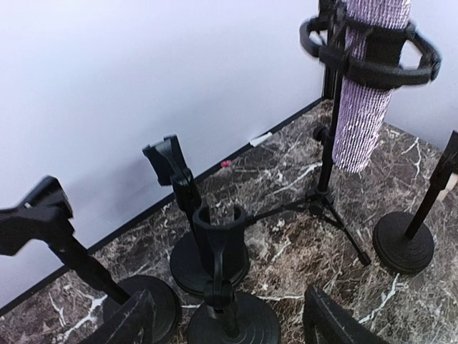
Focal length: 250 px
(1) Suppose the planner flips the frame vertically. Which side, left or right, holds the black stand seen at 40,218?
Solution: left
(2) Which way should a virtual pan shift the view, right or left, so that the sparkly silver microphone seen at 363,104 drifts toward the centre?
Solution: right
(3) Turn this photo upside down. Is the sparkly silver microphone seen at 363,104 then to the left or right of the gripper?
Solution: left
